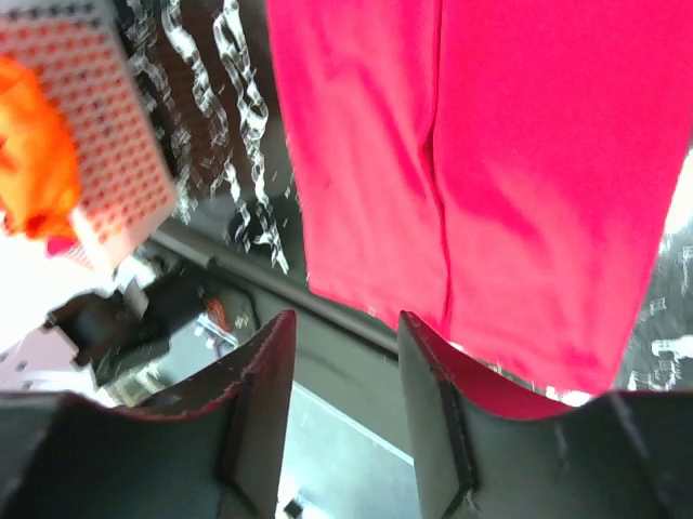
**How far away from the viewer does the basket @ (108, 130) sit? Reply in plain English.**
Roughly 13.1 inches.

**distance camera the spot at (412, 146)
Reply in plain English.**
8.9 inches.

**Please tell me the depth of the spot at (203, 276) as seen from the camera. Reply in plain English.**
18.1 inches from the camera.

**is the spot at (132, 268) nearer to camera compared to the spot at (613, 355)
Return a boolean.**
false

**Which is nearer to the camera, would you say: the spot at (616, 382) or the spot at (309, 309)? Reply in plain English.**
Looks like the spot at (616, 382).

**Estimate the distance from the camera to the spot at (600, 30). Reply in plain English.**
Close to 6.1 inches.

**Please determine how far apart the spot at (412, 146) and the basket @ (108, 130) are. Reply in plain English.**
That's roughly 9.9 inches.

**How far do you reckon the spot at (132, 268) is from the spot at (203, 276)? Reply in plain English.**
Around 7.9 inches, point to point.

